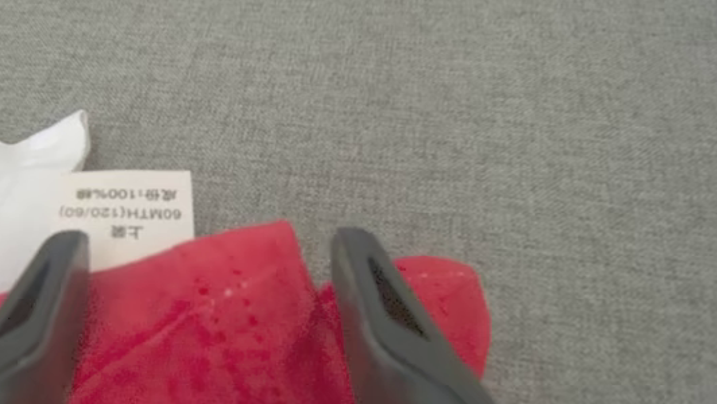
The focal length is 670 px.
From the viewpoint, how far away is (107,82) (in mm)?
156

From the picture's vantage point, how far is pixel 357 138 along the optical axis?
15.6 centimetres

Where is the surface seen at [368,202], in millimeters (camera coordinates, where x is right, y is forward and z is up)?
(2, 146, 0)

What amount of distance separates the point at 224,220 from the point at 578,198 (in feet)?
0.253

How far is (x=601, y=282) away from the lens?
143 mm

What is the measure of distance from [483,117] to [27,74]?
0.113 meters

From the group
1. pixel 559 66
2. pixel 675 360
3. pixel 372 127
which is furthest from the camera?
pixel 559 66

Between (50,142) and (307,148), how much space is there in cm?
5.9

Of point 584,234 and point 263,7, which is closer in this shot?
point 584,234

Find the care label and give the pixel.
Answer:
(132, 218)

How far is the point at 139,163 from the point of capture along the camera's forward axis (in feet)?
0.466

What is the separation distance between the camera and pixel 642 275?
146 mm

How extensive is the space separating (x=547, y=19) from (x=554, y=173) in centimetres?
5.7

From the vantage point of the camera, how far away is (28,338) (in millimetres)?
77

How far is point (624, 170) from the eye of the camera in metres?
0.162

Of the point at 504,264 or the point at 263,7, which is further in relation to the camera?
the point at 263,7

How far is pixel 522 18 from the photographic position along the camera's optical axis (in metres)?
0.192

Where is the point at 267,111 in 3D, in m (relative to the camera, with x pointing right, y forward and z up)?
(-0.022, 0.158, 0.022)
